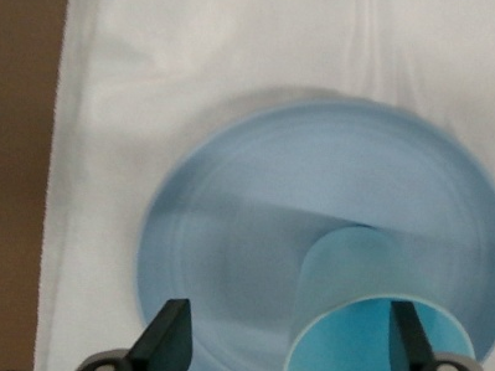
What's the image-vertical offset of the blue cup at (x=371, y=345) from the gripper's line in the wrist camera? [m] Down: 0.032 m.
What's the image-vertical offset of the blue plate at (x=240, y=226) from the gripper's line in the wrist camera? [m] Up: 0.018 m.
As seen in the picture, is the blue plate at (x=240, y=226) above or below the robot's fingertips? Above.
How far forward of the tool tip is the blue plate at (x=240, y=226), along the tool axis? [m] Roughly 0.091 m.
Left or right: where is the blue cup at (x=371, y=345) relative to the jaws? Right.
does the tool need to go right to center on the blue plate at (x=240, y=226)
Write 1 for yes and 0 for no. 0
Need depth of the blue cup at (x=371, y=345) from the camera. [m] Roughly 0.227 m.
